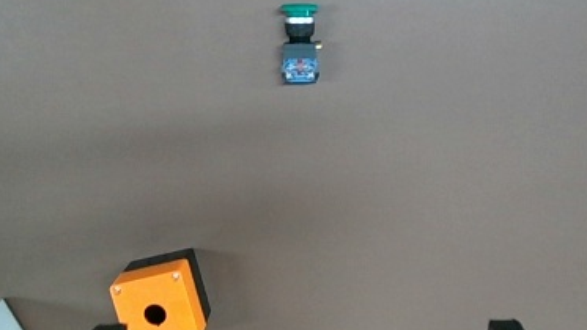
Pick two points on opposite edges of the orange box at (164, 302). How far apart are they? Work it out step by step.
True size ≈ 8.8 cm
Edge pixels: (117, 314), (205, 292)
Size in pixels = √((205 - 117)² + (314 - 292)²) = 91 px
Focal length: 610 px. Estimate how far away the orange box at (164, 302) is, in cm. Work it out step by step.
Depth = focal length × true size / size in pixels = 610 × 8.8 / 91 = 59.0 cm
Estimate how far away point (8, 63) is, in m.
0.613
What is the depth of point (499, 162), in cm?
64.8
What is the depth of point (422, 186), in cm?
64.9
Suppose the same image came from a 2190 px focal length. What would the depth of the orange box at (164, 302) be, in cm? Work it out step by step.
Depth = focal length × true size / size in pixels = 2190 × 8.8 / 91 = 211.8 cm
